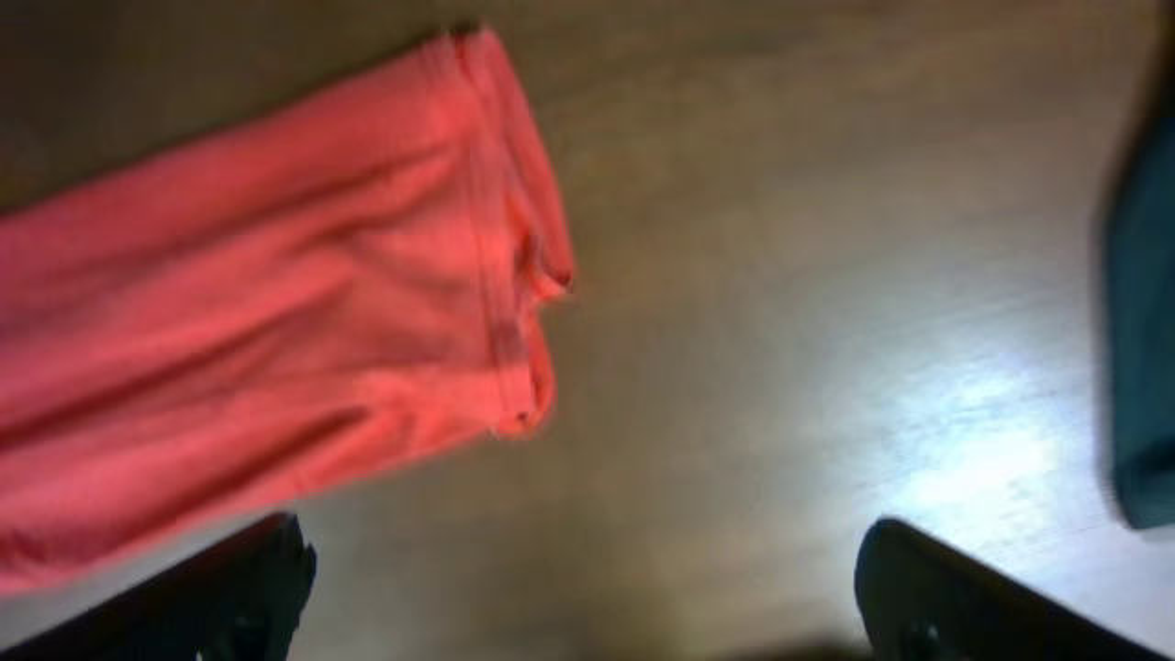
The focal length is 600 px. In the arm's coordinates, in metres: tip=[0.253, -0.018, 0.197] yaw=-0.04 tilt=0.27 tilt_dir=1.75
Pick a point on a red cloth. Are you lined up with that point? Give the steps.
Red cloth: pixel (276, 292)
Going straight down, the gripper lands at: (609, 331)
Offset right in the picture ≈ -0.162 m
Offset up in the picture ≈ 0.019 m
Picture right, in the arm's axes = (cos(yaw), sin(yaw)) = (cos(-0.04), sin(-0.04)) = (0.999, -0.040)
Picture up, in the arm's axes = (-sin(yaw), cos(yaw)) = (0.040, 0.999)
Move = offset right × picture right + offset up × picture up = -0.162 × (0.999, -0.040) + 0.019 × (0.040, 0.999) = (-0.161, 0.025) m
New position = tip + move = (0.253, -0.018) + (-0.161, 0.025) = (0.092, 0.007) m
Distance to move = √((-0.161)² + 0.025²) = 0.163 m
Lined up (within 0.02 m)? 0.163 ≥ 0.02, so no
